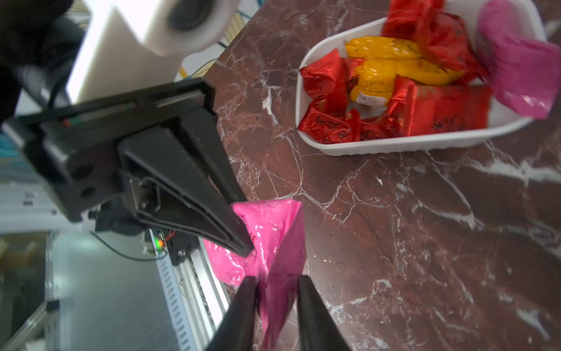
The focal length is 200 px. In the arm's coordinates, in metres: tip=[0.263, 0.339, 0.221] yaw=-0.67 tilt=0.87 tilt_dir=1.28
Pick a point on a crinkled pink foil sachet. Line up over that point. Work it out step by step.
Crinkled pink foil sachet: at (273, 225)
Spot straight below the gripper: (276, 285)
Error right in the image ~ 0.002 m
Error up in the image ~ 0.025 m
Image right, in the arm's axes = (cos(yaw), sin(yaw)) = (cos(-0.67), sin(-0.67)) = (0.784, -0.621)
Image up, in the arm's axes = (-sin(yaw), cos(yaw)) = (0.621, 0.784)
Move = error right * image right + error up * image up = 0.002 * (0.784, -0.621) + 0.025 * (0.621, 0.784) = (0.017, 0.018) m
Goal = tip + move = (0.263, 0.339) + (0.017, 0.018) = (0.280, 0.357) m
Length of the move = sqrt(0.017**2 + 0.018**2) = 0.025 m
Lined up before the move (within 0.02 m)? 0.025 >= 0.02, so no
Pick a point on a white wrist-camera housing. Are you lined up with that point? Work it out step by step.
White wrist-camera housing: at (157, 29)
Spot straight below the gripper: (276, 285)
Error right in the image ~ -0.015 m
Error up in the image ~ 0.081 m
Image right, in the arm's axes = (cos(yaw), sin(yaw)) = (cos(-0.67), sin(-0.67)) = (0.784, -0.621)
Image up, in the arm's axes = (-sin(yaw), cos(yaw)) = (0.621, 0.784)
Move = error right * image right + error up * image up = -0.015 * (0.784, -0.621) + 0.081 * (0.621, 0.784) = (0.039, 0.073) m
Goal = tip + move = (0.263, 0.339) + (0.039, 0.073) = (0.302, 0.412) m
Length of the move = sqrt(0.039**2 + 0.073**2) = 0.083 m
Lined up (within 0.02 m)? 0.083 >= 0.02, so no
